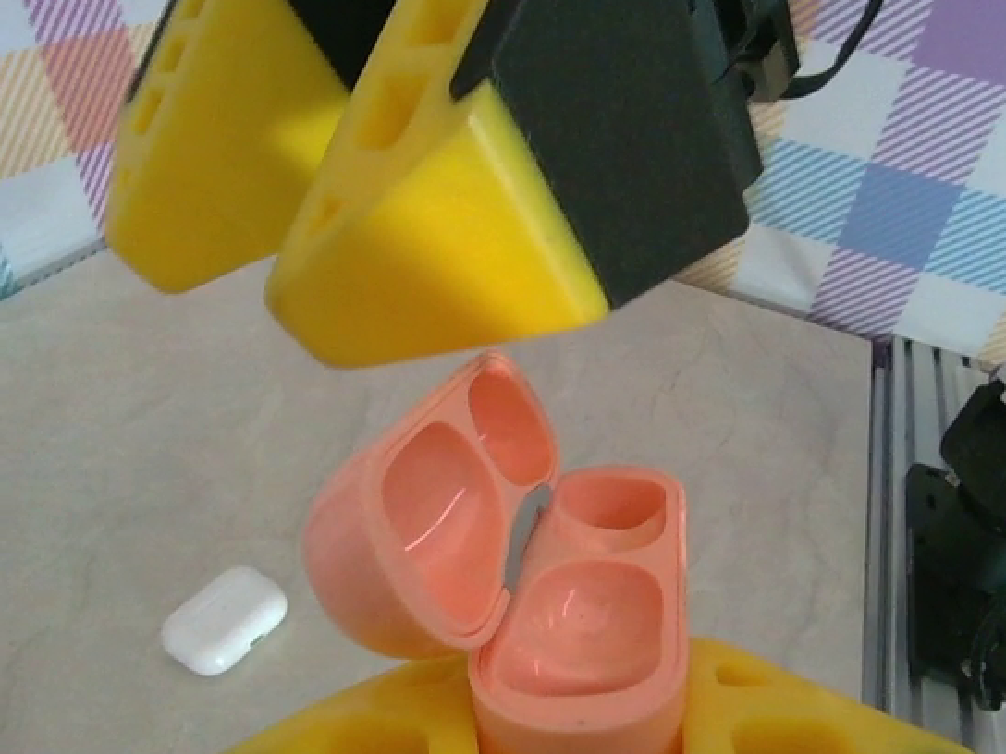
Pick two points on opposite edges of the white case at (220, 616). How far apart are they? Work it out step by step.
Physical size ~ 4.5 cm
Opposite edges: (197, 591), (251, 650)
Size in pixels = sqrt((251 - 197)**2 + (650 - 591)**2) = 80 px
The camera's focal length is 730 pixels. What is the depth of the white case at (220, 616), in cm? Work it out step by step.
Distance from the camera = focal length * physical size / size in pixels = 730 * 4.5 / 80 = 41.1 cm
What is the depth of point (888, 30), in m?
0.61
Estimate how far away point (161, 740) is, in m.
0.35
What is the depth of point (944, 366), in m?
0.73
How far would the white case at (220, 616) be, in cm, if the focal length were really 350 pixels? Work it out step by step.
Distance from the camera = focal length * physical size / size in pixels = 350 * 4.5 / 80 = 19.7 cm
